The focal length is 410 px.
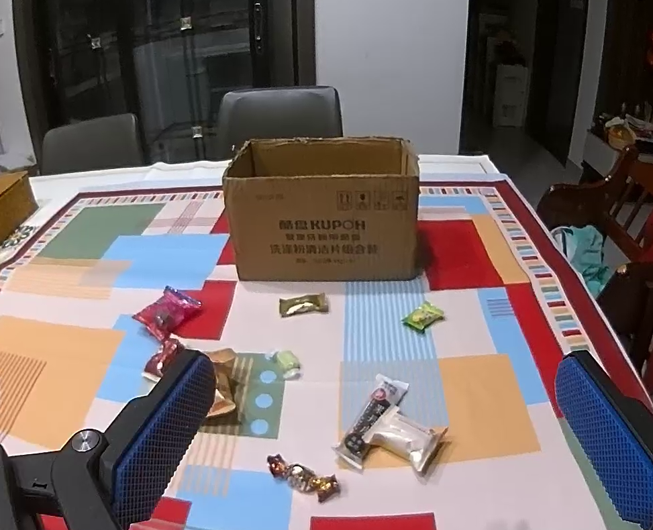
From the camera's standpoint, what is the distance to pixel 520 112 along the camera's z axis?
10.942 ft

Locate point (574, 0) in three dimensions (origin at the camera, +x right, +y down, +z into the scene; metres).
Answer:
(1.765, -1.939, 2.170)

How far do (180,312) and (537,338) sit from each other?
0.431m

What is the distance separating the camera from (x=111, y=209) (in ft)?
2.590

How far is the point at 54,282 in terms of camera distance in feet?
1.910

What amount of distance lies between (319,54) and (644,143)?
1941 mm

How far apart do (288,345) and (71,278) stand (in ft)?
1.326

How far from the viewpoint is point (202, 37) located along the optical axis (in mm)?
1563

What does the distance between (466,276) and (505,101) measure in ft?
11.319

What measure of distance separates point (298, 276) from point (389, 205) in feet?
0.512

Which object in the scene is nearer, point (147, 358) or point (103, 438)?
point (103, 438)

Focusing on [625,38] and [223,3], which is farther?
[625,38]

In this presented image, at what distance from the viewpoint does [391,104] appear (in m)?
1.570

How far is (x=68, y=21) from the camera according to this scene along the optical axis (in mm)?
1536

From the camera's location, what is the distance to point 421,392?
15.50 inches

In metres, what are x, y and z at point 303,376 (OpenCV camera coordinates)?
(-0.026, 0.116, 0.425)

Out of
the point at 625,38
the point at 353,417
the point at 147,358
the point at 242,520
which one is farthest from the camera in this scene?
the point at 625,38

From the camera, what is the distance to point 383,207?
475 mm

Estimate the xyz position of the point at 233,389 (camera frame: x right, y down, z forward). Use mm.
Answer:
(-99, 130, 415)

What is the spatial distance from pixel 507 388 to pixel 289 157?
43.1 centimetres

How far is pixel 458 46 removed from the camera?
55.31 inches

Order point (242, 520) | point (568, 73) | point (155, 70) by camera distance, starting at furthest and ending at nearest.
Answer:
point (568, 73)
point (155, 70)
point (242, 520)

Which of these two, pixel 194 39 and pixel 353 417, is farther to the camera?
pixel 194 39
